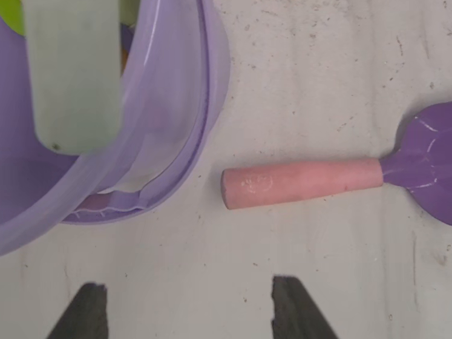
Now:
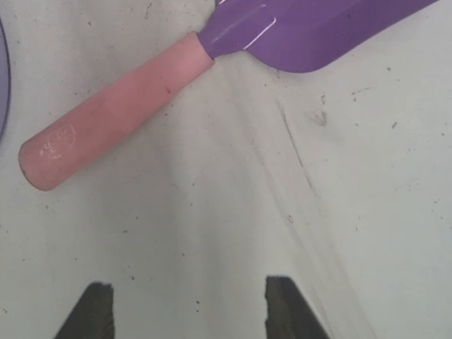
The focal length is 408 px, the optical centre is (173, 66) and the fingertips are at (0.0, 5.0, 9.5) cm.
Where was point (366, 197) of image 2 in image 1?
out of view
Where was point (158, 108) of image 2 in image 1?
[327, 194]
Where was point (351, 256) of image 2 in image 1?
out of view
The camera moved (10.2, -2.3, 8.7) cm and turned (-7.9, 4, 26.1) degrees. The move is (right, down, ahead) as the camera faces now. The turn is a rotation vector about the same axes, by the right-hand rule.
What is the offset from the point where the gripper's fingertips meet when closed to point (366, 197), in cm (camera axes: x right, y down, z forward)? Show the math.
Match in image 1: out of view, so can't triangulate
Depth by eye ~ 16.9 cm
Right of the camera ~ 7.9 cm
Down from the camera ~ 5.1 cm
From the fingertips = (right, down, depth) - fingertips = (7.9, 5.1, 16.9) - (0.0, 5.0, 9.5) = (7.9, 0.1, 7.4) cm
Is that point where the fingertips would close? no
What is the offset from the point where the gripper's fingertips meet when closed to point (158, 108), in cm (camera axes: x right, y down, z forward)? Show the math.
Match in image 1: (327, 194)
Lens distortion: small
Corrected for the turn = (327, 194) rotated by (7.9, -4, -26.1) degrees = (319, 64)
Parallax in x = 319 - 158 = 161 px
Pixels from centre = 319 - 173 = 146 px
Depth = (focal length * move right - pixels from centre * move ahead) / parallax = (408 * 10.2 - 146 * 8.7) / 161 = (4161.6 - 1270.2) / 161 = 2891.4 / 161 = 18.0 cm
Right of the camera ~ -0.7 cm
Down from the camera ~ 1.7 cm
From the fingertips = (right, down, depth) - fingertips = (-0.7, 1.7, 18.0) - (0.0, 5.0, 9.5) = (-0.7, -3.3, 8.5) cm
Is that point where the fingertips would close? no
